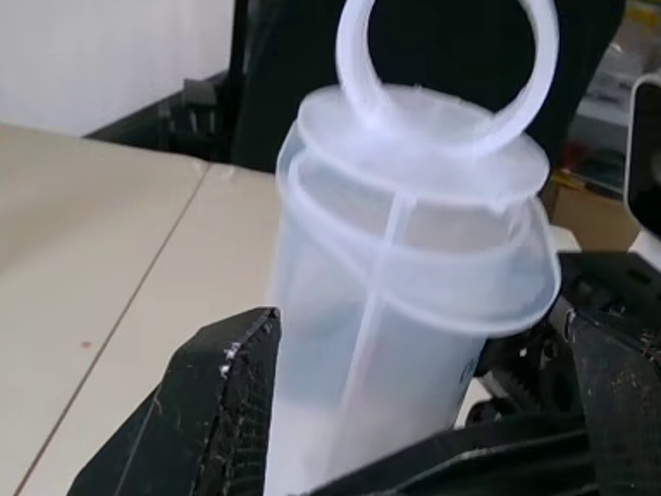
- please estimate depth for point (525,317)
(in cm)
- It's about 11.7 cm away.
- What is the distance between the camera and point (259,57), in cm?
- I'd estimate 75.0 cm.
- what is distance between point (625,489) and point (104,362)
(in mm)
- approx 376 mm
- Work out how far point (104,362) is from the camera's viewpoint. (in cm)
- Looks like 41.2 cm.
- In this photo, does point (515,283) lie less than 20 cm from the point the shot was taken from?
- yes
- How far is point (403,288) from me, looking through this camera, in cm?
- It's roughly 10.8 cm from the lens.
